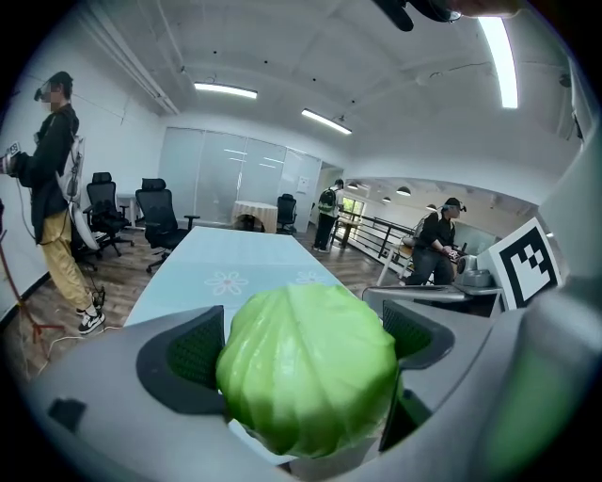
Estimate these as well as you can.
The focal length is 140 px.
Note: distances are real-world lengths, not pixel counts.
The distance from pixel (182, 235) to pixel (198, 124) is 2.97 m.
From the viewpoint of this photo, pixel (278, 172) is 3.63 m away.
From pixel (329, 155) to pixel (278, 172) it is 1.74 m.
The segment joining pixel (393, 219) and pixel (421, 266) has a length of 2.86 m.
Between pixel (421, 266) and pixel (329, 155), the one that lies farther from the camera is pixel (329, 155).
Checking pixel (182, 235) against pixel (393, 219), the farther from the camera turns out to be pixel (393, 219).
The distance between the lens and pixel (385, 183) is 3.61 m.
From where the picture was taken, pixel (198, 124) is about 2.34 m away.
